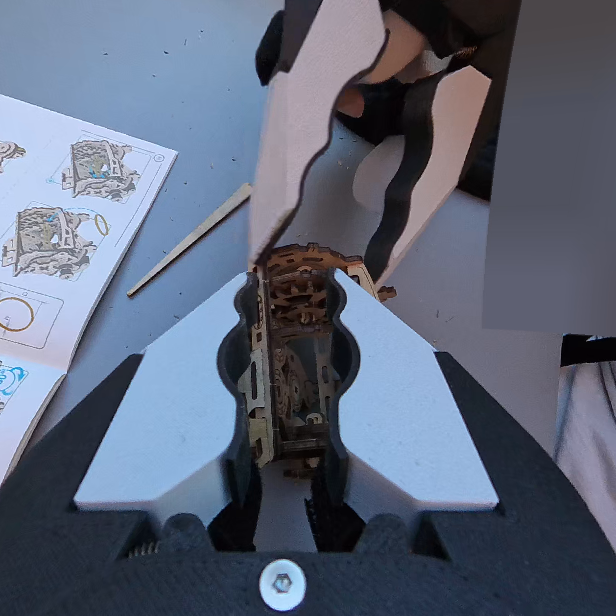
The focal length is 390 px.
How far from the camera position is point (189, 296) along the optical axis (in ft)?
0.708

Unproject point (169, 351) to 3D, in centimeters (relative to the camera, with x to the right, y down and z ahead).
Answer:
(-3.4, 1.1, 9.4)

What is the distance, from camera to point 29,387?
173 mm

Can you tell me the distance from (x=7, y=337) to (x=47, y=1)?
10.35 inches

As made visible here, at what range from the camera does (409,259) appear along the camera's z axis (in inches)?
10.29

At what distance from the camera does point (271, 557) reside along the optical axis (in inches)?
2.07

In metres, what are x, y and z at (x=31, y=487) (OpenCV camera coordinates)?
(-0.046, 0.030, 0.064)

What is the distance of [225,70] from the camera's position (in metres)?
0.295

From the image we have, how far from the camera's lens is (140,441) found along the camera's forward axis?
72 millimetres

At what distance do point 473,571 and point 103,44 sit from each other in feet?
1.177

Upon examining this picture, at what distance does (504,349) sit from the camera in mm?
249

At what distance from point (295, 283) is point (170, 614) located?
118 millimetres

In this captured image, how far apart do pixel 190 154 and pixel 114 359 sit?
14.2 cm

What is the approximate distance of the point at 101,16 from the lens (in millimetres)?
290

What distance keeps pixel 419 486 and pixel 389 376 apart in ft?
0.087

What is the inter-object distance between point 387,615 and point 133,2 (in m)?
0.402

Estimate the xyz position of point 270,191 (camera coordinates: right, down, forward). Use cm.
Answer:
(-1.4, -4.2, 14.2)

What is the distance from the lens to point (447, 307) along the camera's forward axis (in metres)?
0.252
